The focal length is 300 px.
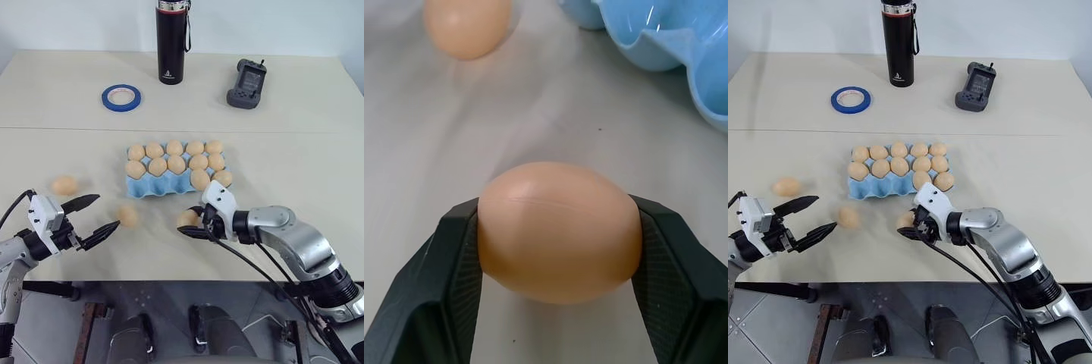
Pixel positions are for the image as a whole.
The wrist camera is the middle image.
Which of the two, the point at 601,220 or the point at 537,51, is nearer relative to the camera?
the point at 601,220

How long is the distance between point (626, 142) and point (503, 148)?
0.053 metres

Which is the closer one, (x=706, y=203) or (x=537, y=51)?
(x=706, y=203)

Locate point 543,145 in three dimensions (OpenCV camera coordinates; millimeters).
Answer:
(-1, -16, 131)

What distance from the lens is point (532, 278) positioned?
7.7cm

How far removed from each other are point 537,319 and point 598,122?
3.31 inches

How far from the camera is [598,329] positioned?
0.083 metres

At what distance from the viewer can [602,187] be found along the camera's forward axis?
0.080 m

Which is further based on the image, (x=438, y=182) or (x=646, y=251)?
(x=438, y=182)

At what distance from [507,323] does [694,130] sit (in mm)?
101

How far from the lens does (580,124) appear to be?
0.134m

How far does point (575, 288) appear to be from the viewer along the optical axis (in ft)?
0.253

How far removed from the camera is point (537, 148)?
13.0 centimetres

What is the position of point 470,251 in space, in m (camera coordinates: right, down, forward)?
(-0.019, 0.017, 0.073)

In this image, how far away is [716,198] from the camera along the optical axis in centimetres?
10.6

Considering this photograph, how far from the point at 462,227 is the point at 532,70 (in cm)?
10.7

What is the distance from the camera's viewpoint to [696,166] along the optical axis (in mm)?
115

